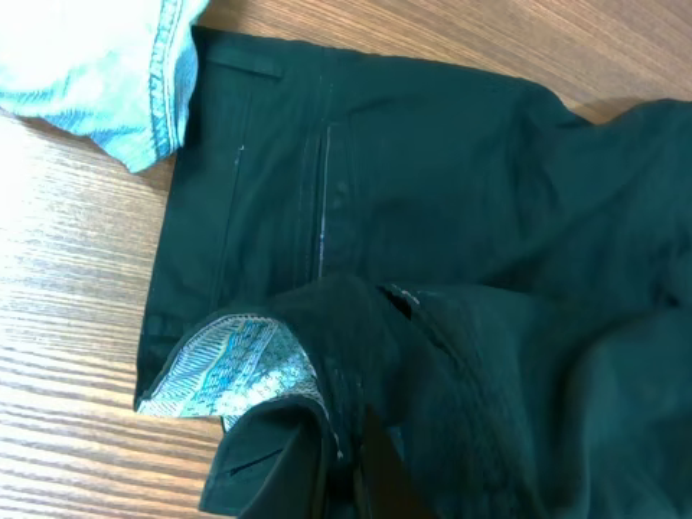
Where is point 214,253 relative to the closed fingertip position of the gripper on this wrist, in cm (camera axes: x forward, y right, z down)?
(17.7, -7.6, -3.8)

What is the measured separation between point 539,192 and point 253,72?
21.4 centimetres

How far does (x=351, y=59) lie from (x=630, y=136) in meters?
0.24

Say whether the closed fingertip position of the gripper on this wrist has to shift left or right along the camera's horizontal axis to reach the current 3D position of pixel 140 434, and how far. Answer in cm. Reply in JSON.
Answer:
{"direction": "left", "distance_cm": 11.1}

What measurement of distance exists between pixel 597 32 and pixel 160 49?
1.187 ft

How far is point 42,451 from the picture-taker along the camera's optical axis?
23.8 cm

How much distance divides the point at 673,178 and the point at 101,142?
43.4cm

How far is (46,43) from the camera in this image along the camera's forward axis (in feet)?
0.71

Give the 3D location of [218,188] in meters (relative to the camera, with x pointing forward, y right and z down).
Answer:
(0.273, -0.074, -0.042)

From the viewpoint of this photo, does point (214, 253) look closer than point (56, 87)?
No

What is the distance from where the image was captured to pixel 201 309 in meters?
0.27

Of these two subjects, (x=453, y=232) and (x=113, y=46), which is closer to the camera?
(x=113, y=46)

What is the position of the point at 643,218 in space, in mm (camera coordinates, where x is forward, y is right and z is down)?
(379, 243, -33)

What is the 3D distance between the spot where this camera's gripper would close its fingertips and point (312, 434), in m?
0.02

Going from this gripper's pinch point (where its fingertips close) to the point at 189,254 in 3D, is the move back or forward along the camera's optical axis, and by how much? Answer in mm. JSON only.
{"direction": "forward", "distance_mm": 172}

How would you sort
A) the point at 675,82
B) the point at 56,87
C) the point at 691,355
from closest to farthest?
the point at 56,87
the point at 691,355
the point at 675,82

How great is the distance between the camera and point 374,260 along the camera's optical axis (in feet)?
1.00

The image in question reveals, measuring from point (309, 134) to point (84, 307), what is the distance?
16.1 cm

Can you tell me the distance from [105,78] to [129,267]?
0.10m

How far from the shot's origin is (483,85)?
33.3 cm

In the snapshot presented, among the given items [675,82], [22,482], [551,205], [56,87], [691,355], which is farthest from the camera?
[675,82]

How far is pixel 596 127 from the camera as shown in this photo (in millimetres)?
360

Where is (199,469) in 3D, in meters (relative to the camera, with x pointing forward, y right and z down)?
(0.265, -0.083, 0.119)

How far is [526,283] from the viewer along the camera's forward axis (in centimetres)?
33.7

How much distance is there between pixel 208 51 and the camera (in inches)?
10.49

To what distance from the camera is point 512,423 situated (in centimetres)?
21.9
